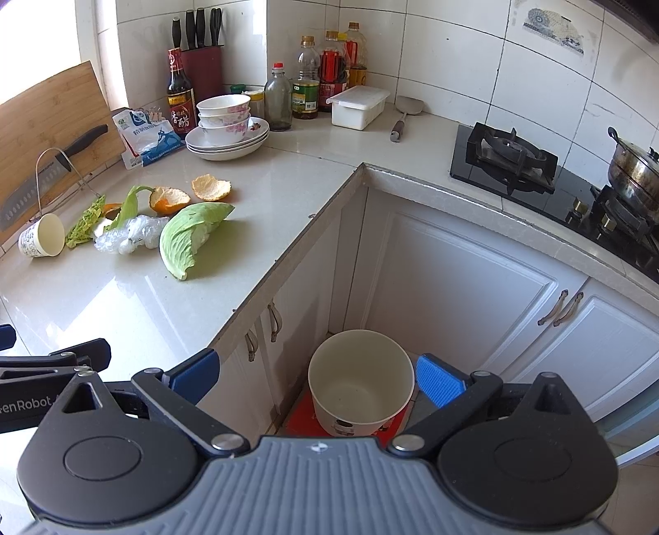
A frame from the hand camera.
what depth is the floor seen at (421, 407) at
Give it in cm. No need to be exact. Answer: Around 107 cm
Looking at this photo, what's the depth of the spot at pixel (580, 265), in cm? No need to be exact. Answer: Around 48 cm
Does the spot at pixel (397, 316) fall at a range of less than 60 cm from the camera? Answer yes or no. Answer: No
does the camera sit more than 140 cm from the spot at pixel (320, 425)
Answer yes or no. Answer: No
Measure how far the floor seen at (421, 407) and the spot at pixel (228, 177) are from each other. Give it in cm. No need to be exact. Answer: Around 104 cm
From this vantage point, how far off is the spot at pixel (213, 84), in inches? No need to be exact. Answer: Around 26 in
